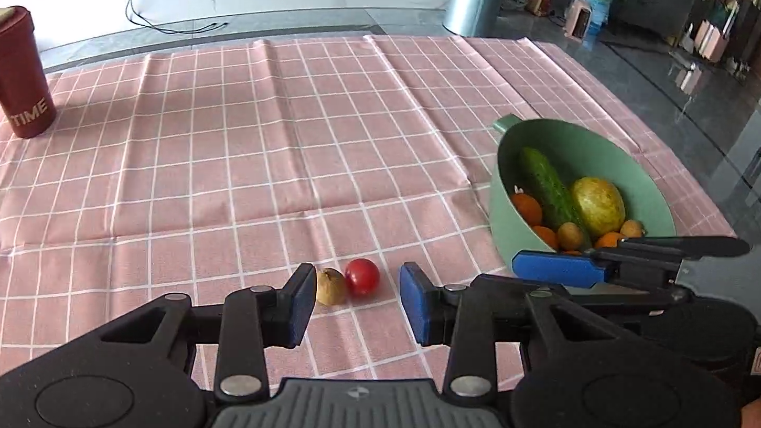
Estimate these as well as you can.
<question>Of the small brown fruit located at (x=330, y=279) and the yellow fruit located at (x=598, y=199), which one is farther from the camera?</question>
<answer>the yellow fruit</answer>
<question>What's the actual width across the red tomato, in centimetres?</question>
<answer>2.6 cm</answer>
<question>How far is the red tomato from where the picture was taken, in centimetres?</question>
<answer>28.8 cm</answer>
